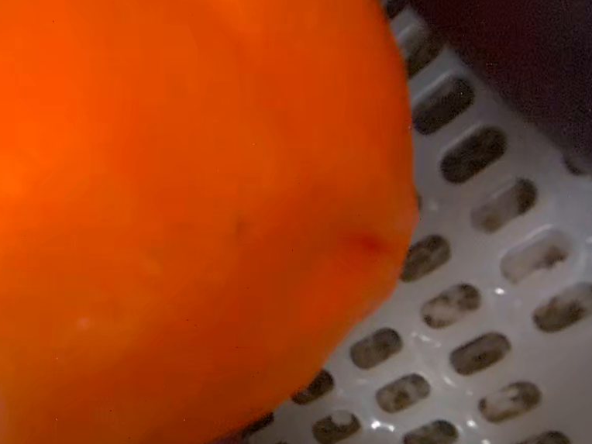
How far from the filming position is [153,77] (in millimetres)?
50

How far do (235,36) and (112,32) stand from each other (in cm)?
1.2

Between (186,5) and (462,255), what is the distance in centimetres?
6.3

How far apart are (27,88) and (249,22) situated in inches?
0.88

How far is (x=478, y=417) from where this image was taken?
3.77 inches

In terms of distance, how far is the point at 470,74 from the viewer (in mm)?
92

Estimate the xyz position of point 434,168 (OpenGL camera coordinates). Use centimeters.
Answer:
(2.4, 0.8, -9.5)

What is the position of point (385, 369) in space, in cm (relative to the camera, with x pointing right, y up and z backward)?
(1.7, -2.7, -10.1)

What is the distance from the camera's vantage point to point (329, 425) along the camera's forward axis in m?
0.11

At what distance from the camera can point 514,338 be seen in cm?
9.3

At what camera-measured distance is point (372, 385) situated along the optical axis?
10.2 cm

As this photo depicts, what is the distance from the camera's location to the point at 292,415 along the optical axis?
0.11 m

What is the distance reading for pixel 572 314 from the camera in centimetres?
9.0

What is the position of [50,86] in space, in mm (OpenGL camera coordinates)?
(-23, 12, -48)

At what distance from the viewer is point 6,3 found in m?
0.05
